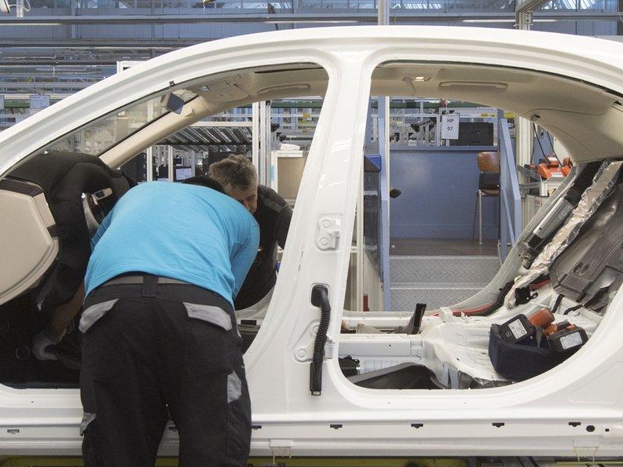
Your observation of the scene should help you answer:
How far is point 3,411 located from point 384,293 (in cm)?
391

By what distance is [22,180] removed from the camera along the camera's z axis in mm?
2859

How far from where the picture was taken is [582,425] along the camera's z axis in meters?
2.53

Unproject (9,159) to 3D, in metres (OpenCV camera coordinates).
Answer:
(-0.90, -0.22, 2.68)

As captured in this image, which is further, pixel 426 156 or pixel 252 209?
pixel 426 156

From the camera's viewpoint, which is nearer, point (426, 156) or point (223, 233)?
point (223, 233)

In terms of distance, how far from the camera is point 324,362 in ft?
8.41

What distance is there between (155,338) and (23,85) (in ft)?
40.3

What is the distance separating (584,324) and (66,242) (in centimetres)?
181

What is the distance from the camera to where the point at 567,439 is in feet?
8.33

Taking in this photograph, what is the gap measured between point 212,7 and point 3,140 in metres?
13.2

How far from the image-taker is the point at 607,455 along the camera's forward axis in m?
2.57

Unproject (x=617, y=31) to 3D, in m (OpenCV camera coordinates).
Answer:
(4.94, -3.26, 14.19)

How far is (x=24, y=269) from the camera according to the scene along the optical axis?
2.71 m

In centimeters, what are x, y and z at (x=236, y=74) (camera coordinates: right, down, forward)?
(-25, -53, 296)

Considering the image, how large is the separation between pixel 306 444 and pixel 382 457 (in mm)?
418

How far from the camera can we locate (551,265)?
12.4ft

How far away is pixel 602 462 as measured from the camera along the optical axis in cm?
335

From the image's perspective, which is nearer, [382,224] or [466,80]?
[466,80]

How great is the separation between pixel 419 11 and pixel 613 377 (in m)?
11.0

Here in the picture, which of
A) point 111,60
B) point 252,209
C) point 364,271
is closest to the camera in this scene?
point 252,209

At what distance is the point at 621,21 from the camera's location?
492 inches

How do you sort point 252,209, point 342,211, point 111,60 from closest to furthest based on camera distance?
1. point 342,211
2. point 252,209
3. point 111,60
